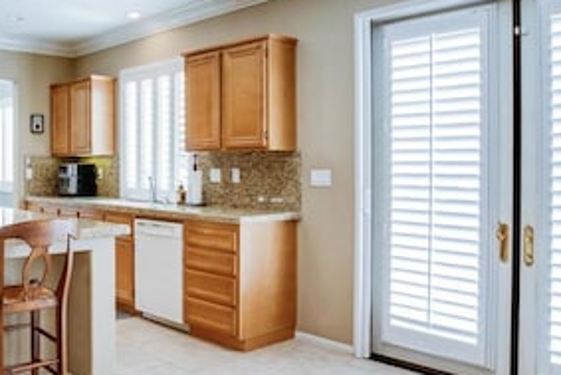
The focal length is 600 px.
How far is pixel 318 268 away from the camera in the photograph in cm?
456

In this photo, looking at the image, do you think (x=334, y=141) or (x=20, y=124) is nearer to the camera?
(x=334, y=141)

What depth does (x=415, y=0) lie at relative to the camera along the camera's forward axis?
4.03 meters

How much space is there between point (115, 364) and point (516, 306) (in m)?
2.32

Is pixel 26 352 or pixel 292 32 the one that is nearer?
pixel 26 352

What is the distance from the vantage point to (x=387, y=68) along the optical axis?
425 centimetres

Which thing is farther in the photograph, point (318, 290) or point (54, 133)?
point (54, 133)

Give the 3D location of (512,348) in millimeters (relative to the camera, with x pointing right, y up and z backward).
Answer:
(1252, -902, -3840)

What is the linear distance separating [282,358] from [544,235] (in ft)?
5.67

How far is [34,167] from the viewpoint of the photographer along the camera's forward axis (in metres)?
6.40

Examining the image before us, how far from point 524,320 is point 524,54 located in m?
1.47

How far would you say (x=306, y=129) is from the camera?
4.60 meters

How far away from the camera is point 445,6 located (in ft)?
13.0

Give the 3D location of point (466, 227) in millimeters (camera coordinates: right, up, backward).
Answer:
(1052, -230, -3944)

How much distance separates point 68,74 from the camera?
6700 millimetres

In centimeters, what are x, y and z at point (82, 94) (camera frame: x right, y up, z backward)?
(-209, 99, -610)

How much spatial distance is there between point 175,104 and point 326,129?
1.71m

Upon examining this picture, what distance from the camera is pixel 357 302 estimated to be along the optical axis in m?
4.32

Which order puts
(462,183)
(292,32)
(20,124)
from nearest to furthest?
1. (462,183)
2. (292,32)
3. (20,124)

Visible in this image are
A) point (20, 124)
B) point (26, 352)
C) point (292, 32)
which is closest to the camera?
point (26, 352)

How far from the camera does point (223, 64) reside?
4.72 metres

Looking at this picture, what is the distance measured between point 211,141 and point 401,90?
1485 mm

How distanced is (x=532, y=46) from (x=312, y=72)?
1426 mm
